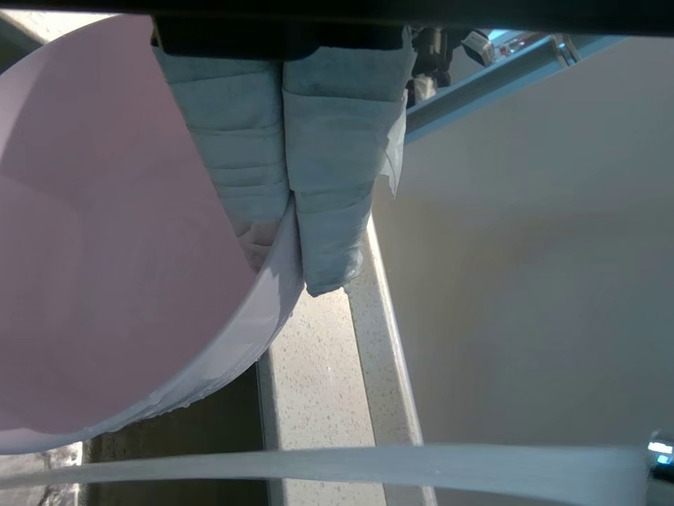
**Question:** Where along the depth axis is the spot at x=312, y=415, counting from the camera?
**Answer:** about 0.392 m

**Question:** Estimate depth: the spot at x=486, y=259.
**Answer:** about 0.513 m

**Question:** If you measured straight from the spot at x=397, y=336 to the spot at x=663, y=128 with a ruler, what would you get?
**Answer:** about 0.356 m

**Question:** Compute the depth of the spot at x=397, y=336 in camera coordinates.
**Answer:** about 0.499 m

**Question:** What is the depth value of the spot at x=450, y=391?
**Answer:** about 0.488 m

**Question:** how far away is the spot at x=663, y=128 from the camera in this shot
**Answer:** about 0.464 m

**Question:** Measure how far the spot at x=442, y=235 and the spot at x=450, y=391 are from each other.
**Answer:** about 0.180 m

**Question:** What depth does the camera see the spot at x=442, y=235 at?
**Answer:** about 0.545 m

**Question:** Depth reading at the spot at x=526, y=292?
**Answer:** about 0.483 m

